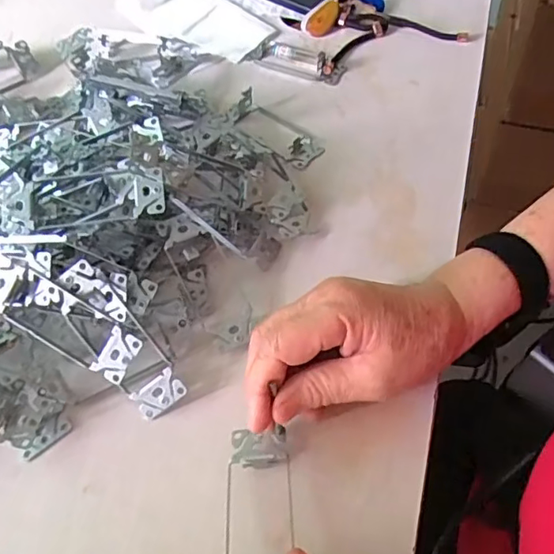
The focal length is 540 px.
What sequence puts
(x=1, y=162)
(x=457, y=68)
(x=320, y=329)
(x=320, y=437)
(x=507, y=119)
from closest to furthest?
(x=320, y=329) < (x=320, y=437) < (x=1, y=162) < (x=457, y=68) < (x=507, y=119)

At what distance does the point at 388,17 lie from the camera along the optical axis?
54.9 centimetres

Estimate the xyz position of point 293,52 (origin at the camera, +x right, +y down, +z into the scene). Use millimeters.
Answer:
(17, -224, 537)

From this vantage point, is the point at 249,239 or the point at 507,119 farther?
the point at 507,119

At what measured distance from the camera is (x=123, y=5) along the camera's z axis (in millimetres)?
600

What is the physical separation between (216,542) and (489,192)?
33.06 inches

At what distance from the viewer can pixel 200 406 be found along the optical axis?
35.6 cm

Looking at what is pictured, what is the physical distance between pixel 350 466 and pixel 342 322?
0.098 meters

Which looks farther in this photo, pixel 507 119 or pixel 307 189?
pixel 507 119

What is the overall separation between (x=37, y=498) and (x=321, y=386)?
182mm

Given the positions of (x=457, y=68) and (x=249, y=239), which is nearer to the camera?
(x=249, y=239)

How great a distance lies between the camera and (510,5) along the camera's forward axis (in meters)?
0.995

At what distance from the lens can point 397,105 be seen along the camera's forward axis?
1.635 feet

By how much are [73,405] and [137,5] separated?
0.443 metres

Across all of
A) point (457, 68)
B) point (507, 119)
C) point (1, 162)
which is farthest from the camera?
point (507, 119)

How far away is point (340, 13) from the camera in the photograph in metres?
0.558

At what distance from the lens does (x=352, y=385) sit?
0.309m

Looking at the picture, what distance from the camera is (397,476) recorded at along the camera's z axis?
12.88 inches

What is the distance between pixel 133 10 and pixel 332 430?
49.7 cm

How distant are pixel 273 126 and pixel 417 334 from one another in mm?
262

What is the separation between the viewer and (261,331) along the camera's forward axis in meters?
0.320

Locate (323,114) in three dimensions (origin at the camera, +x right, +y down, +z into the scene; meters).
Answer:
(0.043, -0.149, 0.493)

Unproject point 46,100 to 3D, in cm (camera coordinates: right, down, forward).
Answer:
(-22.0, -16.9, 52.6)
